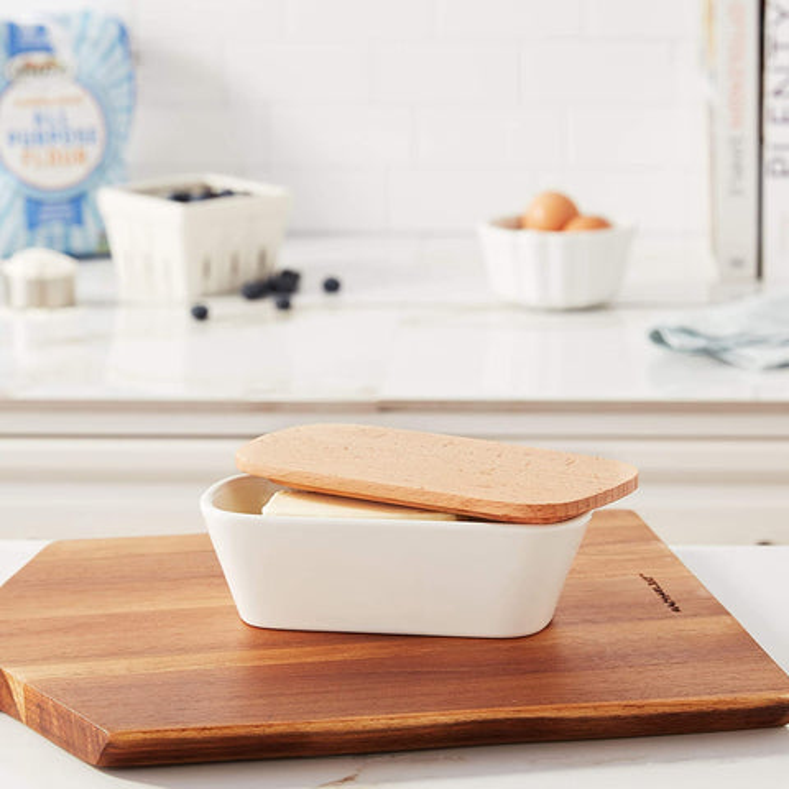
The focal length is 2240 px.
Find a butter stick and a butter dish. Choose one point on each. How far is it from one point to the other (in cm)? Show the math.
Butter stick: pixel (342, 508), depth ≈ 100.6 cm
Butter dish: pixel (395, 549), depth ≈ 100.0 cm
Gap in the image plane ≈ 3.0 cm
Depth gap = 100.6 - 100.0 = 0.6 cm
Straight-line distance = sqrt(gap in the image plane^2 + depth gap^2) = sqrt(3.0^2 + 0.6^2) = 3.1 cm
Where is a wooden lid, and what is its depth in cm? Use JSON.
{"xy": [439, 470], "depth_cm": 102.2}
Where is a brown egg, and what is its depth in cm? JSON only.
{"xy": [549, 212], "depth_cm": 177.6}
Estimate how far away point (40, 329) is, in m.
1.727
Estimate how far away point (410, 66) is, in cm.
209.7
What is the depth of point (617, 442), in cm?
153.2
